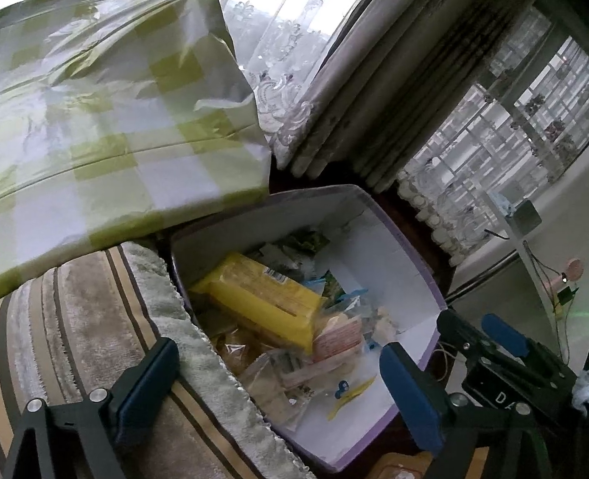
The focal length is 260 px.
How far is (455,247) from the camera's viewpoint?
1.50 m

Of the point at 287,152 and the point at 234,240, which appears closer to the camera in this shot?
the point at 234,240

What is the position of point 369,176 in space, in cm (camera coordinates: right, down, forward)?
(47.6, -40.5, 158.6)

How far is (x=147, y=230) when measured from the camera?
0.544 feet

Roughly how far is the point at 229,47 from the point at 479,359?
15.57 inches

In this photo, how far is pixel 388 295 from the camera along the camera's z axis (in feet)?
1.34

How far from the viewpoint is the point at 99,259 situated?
0.406 ft

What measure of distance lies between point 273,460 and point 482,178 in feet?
5.79

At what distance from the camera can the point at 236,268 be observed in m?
0.23

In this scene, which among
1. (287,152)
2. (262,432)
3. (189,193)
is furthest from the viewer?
(287,152)

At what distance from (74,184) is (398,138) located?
1.54 m

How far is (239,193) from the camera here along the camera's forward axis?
0.22m

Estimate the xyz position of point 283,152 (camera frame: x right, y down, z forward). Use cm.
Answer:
(-4.8, -40.1, 116.2)

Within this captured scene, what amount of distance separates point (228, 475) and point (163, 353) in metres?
0.06

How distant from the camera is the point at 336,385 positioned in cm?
26.9

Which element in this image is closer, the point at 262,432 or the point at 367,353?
the point at 262,432

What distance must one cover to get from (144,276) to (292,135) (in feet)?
3.54

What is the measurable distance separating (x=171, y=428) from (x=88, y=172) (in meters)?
0.20

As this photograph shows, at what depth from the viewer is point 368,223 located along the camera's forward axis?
0.41m

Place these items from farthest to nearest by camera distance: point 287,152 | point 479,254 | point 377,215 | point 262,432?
point 479,254 → point 287,152 → point 377,215 → point 262,432

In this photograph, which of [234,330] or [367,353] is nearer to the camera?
[234,330]

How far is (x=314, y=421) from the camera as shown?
0.825 ft

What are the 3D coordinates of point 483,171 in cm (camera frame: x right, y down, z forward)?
(117.8, -45.7, 128.4)
